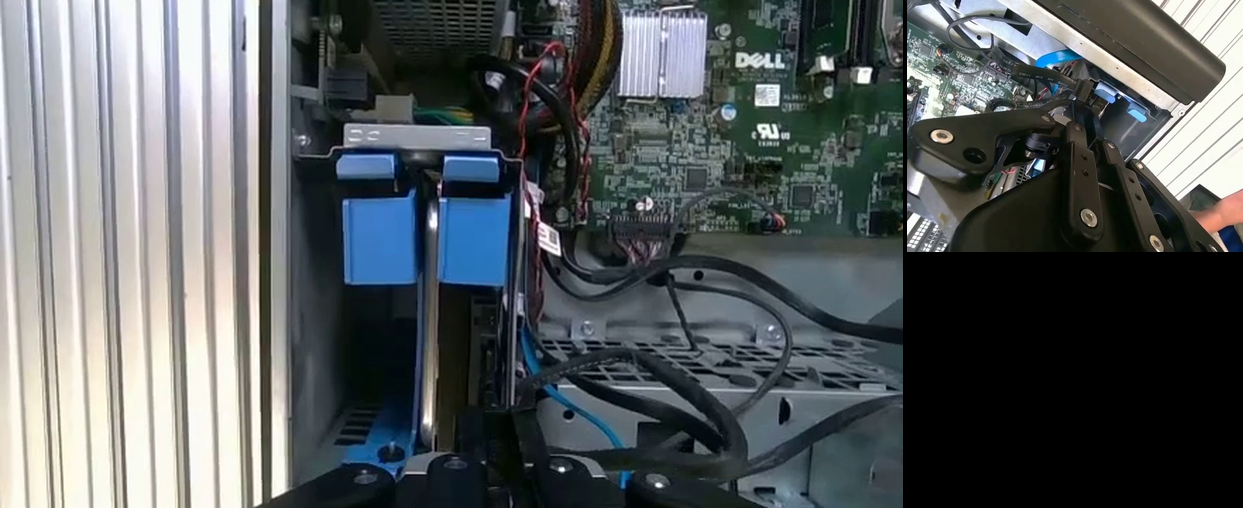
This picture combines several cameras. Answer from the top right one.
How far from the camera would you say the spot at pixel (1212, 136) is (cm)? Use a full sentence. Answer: The spot at pixel (1212, 136) has a depth from the camera of 36.7 centimetres.
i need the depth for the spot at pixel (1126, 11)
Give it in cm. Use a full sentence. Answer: The distance from the camera to the spot at pixel (1126, 11) is 12.1 centimetres.
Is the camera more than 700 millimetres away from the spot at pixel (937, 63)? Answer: no
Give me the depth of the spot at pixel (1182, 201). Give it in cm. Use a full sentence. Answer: From the viewpoint of this photo, the spot at pixel (1182, 201) is 72.6 centimetres away.
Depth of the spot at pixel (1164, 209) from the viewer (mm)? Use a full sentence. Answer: Relative to the camera, the spot at pixel (1164, 209) sits at a depth of 100 millimetres.
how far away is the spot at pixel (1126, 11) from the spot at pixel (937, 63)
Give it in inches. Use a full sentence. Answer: The Euclidean distance from the spot at pixel (937, 63) to the spot at pixel (1126, 11) measures 10.5 inches.
